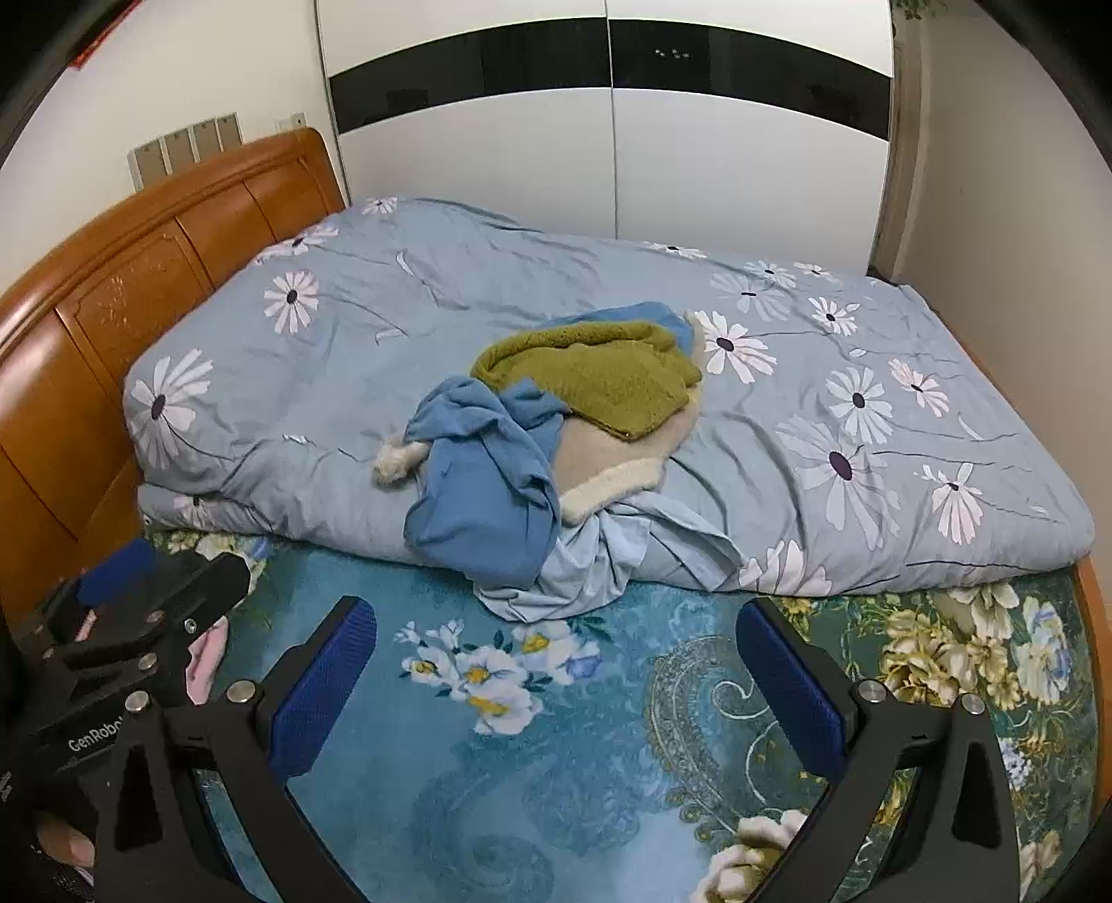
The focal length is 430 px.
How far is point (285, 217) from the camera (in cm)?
86.5
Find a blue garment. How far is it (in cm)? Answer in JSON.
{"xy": [487, 480], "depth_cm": 47.5}
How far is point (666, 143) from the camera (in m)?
1.060
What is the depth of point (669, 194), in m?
1.198
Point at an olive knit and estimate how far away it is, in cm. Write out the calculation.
Location: (598, 376)
Edge pixels: (516, 334), (688, 400)
Size in pixels = sqrt((688 - 516)^2 + (400 - 334)^2) = 184 px
Actual size ≈ 25.7 cm
Distance = focal length * actual size / size in pixels = 430 * 25.7 / 184 = 60.1 cm
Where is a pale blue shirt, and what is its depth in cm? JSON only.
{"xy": [591, 563], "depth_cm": 44.8}
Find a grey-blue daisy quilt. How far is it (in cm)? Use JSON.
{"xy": [869, 431], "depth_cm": 54.2}
